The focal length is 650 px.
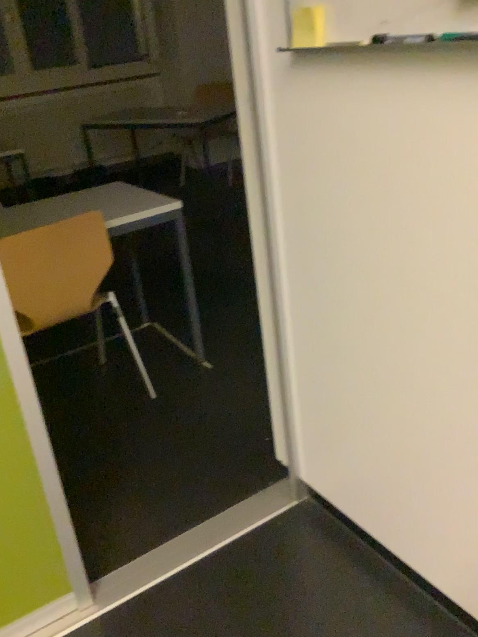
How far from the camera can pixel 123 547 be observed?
1.91 metres

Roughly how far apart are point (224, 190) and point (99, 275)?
247 centimetres

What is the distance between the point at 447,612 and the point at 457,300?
85cm

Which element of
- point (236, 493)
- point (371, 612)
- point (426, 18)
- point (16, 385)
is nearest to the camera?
point (426, 18)

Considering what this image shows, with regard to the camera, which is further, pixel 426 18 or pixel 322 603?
pixel 322 603

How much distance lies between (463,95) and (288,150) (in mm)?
507

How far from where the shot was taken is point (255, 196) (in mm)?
1668

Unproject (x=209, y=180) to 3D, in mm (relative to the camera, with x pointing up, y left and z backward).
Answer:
(1028, 221, -4866)

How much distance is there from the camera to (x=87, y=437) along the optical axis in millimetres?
2452

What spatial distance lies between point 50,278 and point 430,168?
1482 millimetres

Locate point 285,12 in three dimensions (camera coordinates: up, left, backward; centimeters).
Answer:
(66, -10, -139)

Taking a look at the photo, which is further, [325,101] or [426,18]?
[325,101]

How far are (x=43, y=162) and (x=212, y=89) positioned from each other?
135 cm

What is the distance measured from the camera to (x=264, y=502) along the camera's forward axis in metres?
2.03

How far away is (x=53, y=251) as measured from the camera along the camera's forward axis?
7.44 feet

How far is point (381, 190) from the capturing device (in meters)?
1.29

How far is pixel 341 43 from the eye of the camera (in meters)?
1.22

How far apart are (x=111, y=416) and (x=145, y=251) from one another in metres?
1.43

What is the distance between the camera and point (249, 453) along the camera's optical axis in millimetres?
2272

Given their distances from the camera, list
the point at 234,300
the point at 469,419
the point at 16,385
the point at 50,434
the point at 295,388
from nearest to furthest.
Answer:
the point at 469,419 → the point at 16,385 → the point at 295,388 → the point at 50,434 → the point at 234,300

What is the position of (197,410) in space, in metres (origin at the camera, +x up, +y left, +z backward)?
(-0.35, 0.16, -2.53)

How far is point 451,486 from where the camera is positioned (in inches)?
56.0

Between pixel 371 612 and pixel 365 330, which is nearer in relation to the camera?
pixel 365 330
